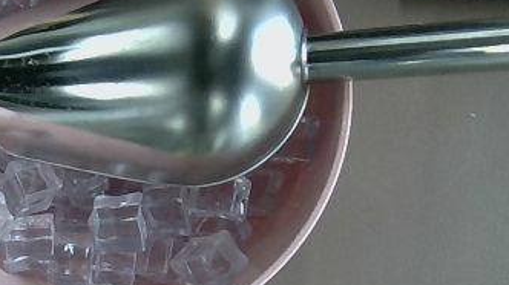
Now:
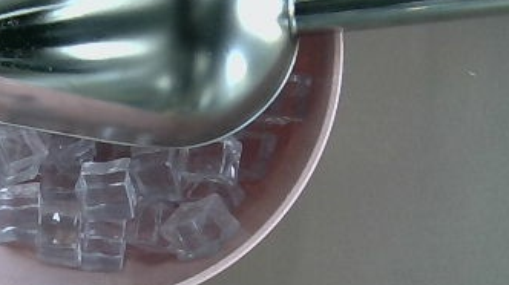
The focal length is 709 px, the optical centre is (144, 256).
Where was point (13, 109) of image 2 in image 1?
[28, 143]
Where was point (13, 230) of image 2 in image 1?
[25, 260]
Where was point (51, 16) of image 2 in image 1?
[70, 56]
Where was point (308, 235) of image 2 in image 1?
[312, 269]
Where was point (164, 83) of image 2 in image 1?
[178, 124]
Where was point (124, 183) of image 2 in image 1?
[136, 217]
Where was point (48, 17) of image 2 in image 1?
[67, 57]
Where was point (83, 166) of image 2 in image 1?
[96, 199]
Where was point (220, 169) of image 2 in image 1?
[230, 206]
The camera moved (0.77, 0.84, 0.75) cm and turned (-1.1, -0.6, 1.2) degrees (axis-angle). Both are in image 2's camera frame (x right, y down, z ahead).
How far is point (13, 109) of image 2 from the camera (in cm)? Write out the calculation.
Match in image 1: (28, 143)
Lens distortion: small
Corrected for the turn = (28, 143) rotated by (1.1, 0.6, -1.2) degrees = (33, 132)
Shift in y = 132 - 109 = 23 px
Pixels from centre = 132 - 256 = -124 px
Depth = (focal length * move down - pixels from centre * move ahead) / shift = (709 * 0.84 - (-124) * 0.75) / 23 = (595.56 - (-93)) / 23 = 688.56 / 23 = 29.9 cm
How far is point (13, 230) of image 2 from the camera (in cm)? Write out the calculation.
Match in image 1: (25, 260)
Lens distortion: small
Corrected for the turn = (25, 260) rotated by (1.1, 0.6, -1.2) degrees = (33, 249)
Shift in x = 33 - 13 = 20 px
Pixels from centre = 33 - 144 = -111 px
Depth = (focal length * move right - pixels from centre * move ahead) / shift = (709 * 0.77 - (-111) * 0.75) / 20 = (545.93 - (-83.25)) / 20 = 629.18 / 20 = 31.5 cm
